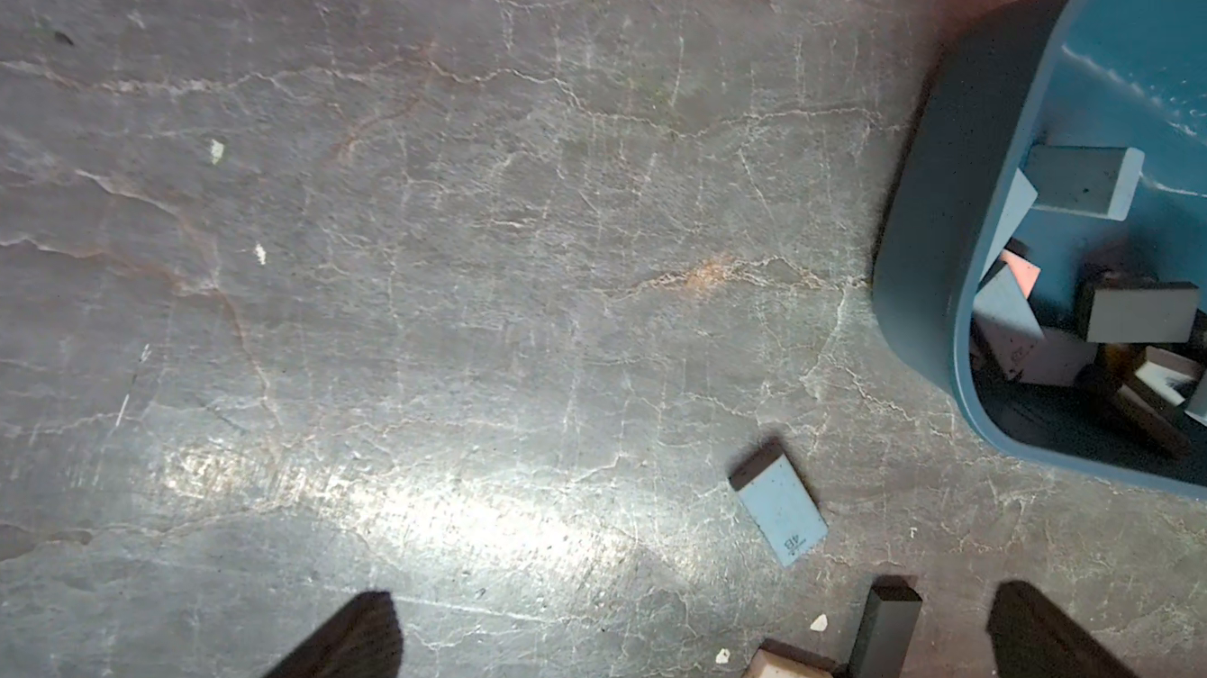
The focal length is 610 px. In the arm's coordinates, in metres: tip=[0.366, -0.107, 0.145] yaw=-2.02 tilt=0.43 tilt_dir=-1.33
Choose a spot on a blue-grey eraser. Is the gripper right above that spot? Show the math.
Blue-grey eraser: at (775, 496)
Spot straight below the gripper: (569, 350)
Gap right in the picture ≈ 0.079 m
Gap up in the picture ≈ -0.064 m
Picture right, in the arm's axes = (cos(yaw), sin(yaw)) = (cos(-2.02), sin(-2.02)) = (-0.434, -0.901)
Picture up, in the arm's axes = (-sin(yaw), cos(yaw)) = (0.901, -0.434)
Move = gap right × picture right + gap up × picture up = 0.079 × (-0.434, -0.901) + (-0.064) × (0.901, -0.434) = (-0.092, -0.043) m
New position = tip + move = (0.366, -0.107) + (-0.092, -0.043) = (0.274, -0.150) m
Distance to move = √((-0.092)² + (-0.043)²) = 0.102 m
Lined up (within 0.02 m)? 0.102 ≥ 0.02, so no
